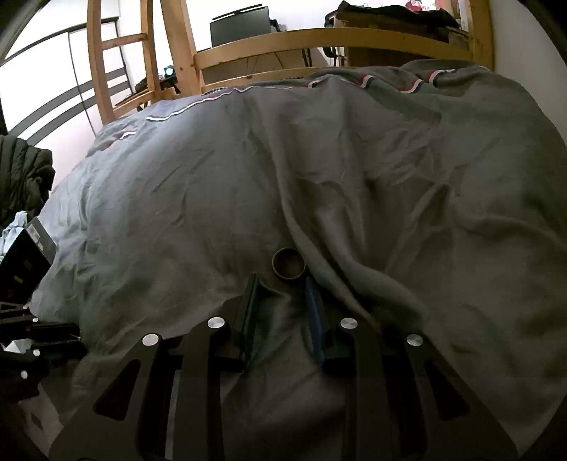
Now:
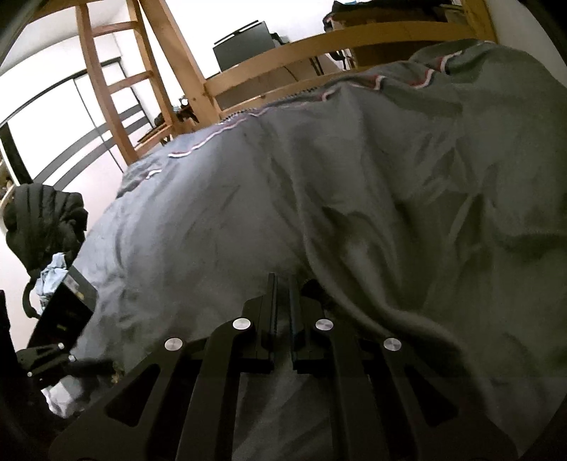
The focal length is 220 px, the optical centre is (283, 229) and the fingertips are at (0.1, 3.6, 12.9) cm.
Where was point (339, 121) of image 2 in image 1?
[322, 106]
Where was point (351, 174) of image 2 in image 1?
[327, 150]
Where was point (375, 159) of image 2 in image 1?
[352, 141]
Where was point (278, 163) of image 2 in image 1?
[255, 134]
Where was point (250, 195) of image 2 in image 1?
[224, 158]
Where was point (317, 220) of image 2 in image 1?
[292, 186]
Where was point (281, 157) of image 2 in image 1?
[259, 129]
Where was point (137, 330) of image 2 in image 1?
[95, 282]
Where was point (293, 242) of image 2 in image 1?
[263, 203]
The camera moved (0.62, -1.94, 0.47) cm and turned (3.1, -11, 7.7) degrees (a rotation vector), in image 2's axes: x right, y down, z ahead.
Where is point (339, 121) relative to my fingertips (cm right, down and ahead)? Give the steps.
In image 1: (322, 106)
Lens distortion: too large to triangulate
Estimated depth ≈ 20.6 cm
Right of the camera ≈ 5.9 cm
Down from the camera ≈ -11.4 cm
From the fingertips = (right, down, depth) - fingertips = (5.9, -11.4, 20.6) - (0.1, 3.6, 12.9) = (5.8, -15.0, 7.7) cm
Would closing now pinch that exact spot? no
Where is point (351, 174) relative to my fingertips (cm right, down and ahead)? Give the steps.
In image 1: (327, 150)
Lens distortion: too large to triangulate
Estimated depth ≈ 14.7 cm
Right of the camera ≈ 4.8 cm
Down from the camera ≈ -3.9 cm
From the fingertips = (right, down, depth) - fingertips = (4.8, -3.9, 14.7) - (0.1, 3.6, 12.9) = (4.7, -7.5, 1.8) cm
Would closing now pinch that exact spot? no
